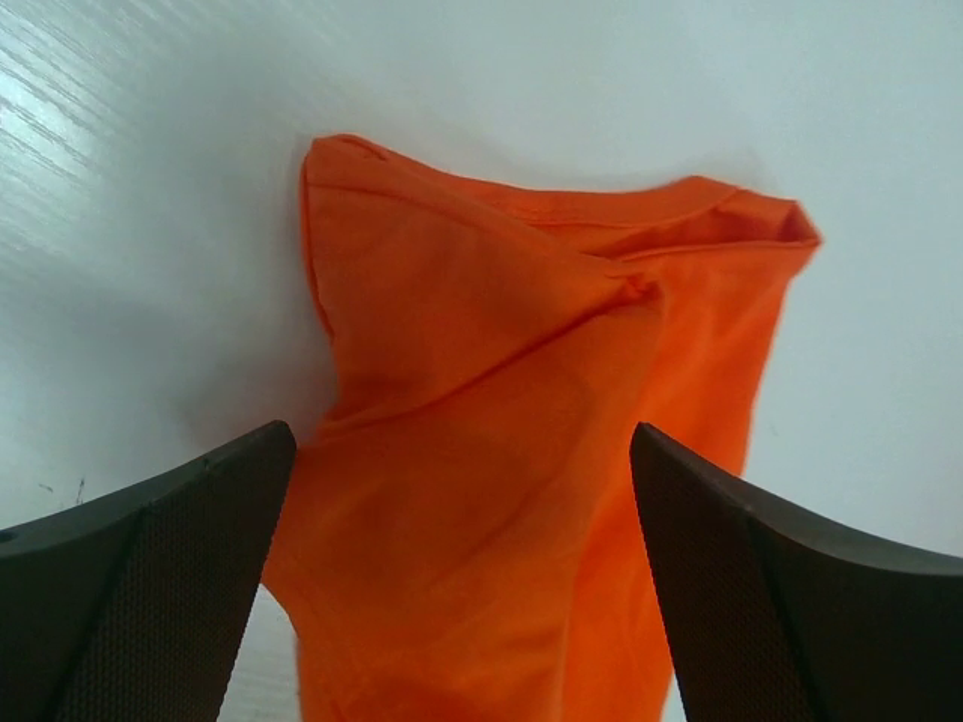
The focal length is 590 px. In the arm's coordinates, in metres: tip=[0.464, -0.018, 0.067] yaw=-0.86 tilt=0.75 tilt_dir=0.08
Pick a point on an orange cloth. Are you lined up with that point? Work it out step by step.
Orange cloth: pixel (459, 578)
Going straight down, the gripper lands at: (408, 393)
Error right in the picture ≈ 0.011 m
Error up in the picture ≈ -0.061 m
Picture right, in the arm's axes = (cos(yaw), sin(yaw)) = (cos(-0.86), sin(-0.86)) = (0.652, -0.758)
Picture up, in the arm's axes = (-sin(yaw), cos(yaw)) = (0.758, 0.652)
Move = error right × picture right + error up × picture up = 0.011 × (0.652, -0.758) + (-0.061) × (0.758, 0.652) = (-0.039, -0.048) m
Goal = tip + move = (0.464, -0.018) + (-0.039, -0.048) = (0.425, -0.066) m
Length of the move = √((-0.039)² + (-0.048)²) = 0.062 m
Lined up (within 0.02 m)? 0.062 ≥ 0.02, so no
